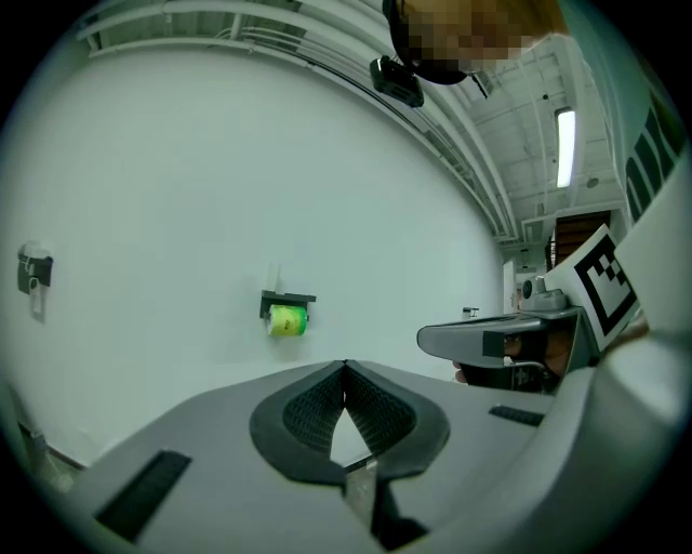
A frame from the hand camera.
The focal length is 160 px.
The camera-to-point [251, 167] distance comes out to 51cm.
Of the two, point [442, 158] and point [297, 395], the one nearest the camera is point [297, 395].
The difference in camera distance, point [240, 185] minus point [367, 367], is 40cm.
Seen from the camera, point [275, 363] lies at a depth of 54cm.
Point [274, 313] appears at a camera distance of 45cm.
